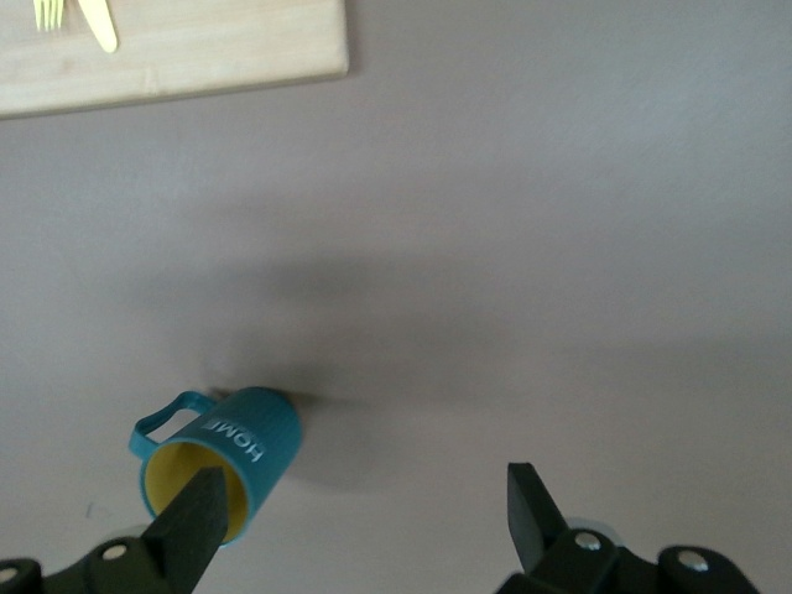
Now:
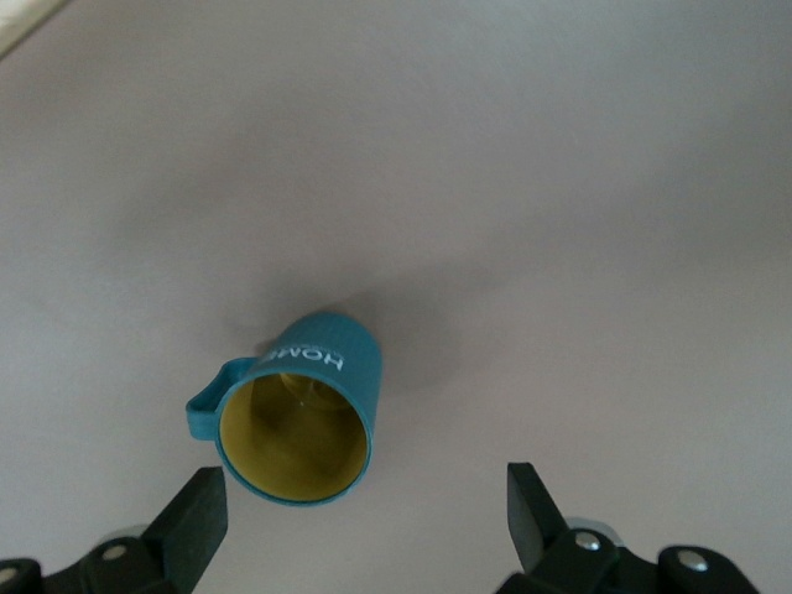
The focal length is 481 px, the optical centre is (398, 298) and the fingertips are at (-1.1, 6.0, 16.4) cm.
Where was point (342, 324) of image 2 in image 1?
[282, 413]
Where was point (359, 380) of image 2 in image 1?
[263, 476]
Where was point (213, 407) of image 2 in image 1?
[154, 431]
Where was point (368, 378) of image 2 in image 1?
[271, 475]
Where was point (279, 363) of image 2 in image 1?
[210, 437]
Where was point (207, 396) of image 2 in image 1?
[156, 417]
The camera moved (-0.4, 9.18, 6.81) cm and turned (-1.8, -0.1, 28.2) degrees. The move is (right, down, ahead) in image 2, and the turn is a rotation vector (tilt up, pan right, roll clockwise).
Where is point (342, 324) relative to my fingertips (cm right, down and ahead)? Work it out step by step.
In image 1: (282, 413)
Lens distortion: small
With the camera's turn undone = (282, 413) rotated by (1.8, 0.1, -28.2) degrees = (348, 438)
Shift in y = 438 - 324 = 114 px
Pixels from centre = 438 - 298 = 140 px
Depth = (focal length * move down - pixels from centre * move ahead) / shift = (481 * 9.18 - 140 * 6.81) / 114 = (4415.58 - 953.4) / 114 = 3462.18 / 114 = 30.4 cm
Right of the camera = (x - centre x) * depth / focal length = (342 - 398) * 30.4 / 481 = -3.5 cm
Down from the camera = (y - centre y) * depth / focal length = (324 - 298) * 30.4 / 481 = 1.6 cm
From the fingertips = (right, down, depth) - fingertips = (-3.5, 1.6, 30.4) - (-1.1, 6.0, 16.4) = (-2.4, -4.4, 14.0) cm
Would closing now pinch that exact spot? no
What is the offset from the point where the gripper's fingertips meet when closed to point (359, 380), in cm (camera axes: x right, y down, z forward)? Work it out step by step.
In image 1: (263, 476)
Lens distortion: small
With the camera's turn undone = (263, 476) rotated by (1.8, 0.1, -28.2) degrees = (361, 501)
Shift in y = 501 - 380 = 121 px
Pixels from centre = 501 - 298 = 203 px
Depth = (focal length * move down - pixels from centre * move ahead) / shift = (481 * 9.18 - 203 * 6.81) / 121 = (4415.58 - 1382.43) / 121 = 3033.15 / 121 = 25.1 cm
Right of the camera = (x - centre x) * depth / focal length = (359 - 398) * 25.1 / 481 = -2.0 cm
Down from the camera = (y - centre y) * depth / focal length = (380 - 298) * 25.1 / 481 = 4.3 cm
From the fingertips = (right, down, depth) - fingertips = (-2.0, 4.3, 25.1) - (-1.1, 6.0, 16.4) = (-0.9, -1.7, 8.7) cm
Would closing now pinch that exact spot? no
